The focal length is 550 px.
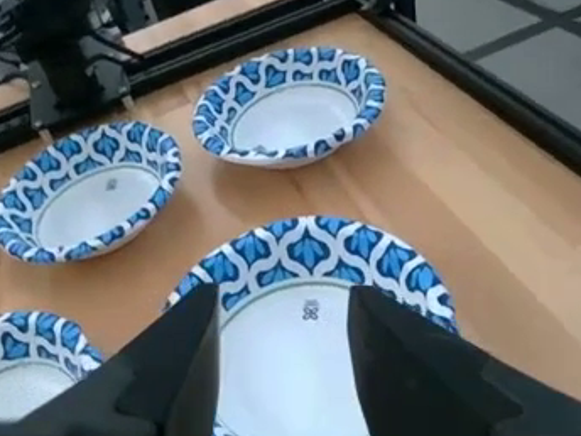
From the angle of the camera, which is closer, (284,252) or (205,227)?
(284,252)

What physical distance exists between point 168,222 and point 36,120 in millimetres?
263

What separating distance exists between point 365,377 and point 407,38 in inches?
23.03

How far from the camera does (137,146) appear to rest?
0.545 meters

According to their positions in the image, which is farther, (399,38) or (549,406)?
(399,38)

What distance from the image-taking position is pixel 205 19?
2.562ft

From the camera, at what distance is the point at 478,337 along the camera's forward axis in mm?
363

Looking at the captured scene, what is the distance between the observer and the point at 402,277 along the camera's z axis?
34.8 cm

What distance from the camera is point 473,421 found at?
6.3cm

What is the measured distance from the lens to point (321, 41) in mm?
679

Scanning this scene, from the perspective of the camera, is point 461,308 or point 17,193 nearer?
point 461,308

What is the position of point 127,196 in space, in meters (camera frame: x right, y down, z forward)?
(-0.164, -0.021, 0.530)

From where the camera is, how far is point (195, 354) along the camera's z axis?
2.86 inches

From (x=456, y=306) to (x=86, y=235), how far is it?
332 millimetres

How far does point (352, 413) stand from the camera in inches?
12.69

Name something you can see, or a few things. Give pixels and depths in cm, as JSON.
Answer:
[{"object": "far-middle bowl", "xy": [92, 208], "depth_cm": 52.8}]

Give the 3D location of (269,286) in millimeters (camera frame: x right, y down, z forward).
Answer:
(-16, 47, 376)

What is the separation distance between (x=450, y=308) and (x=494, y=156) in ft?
0.680
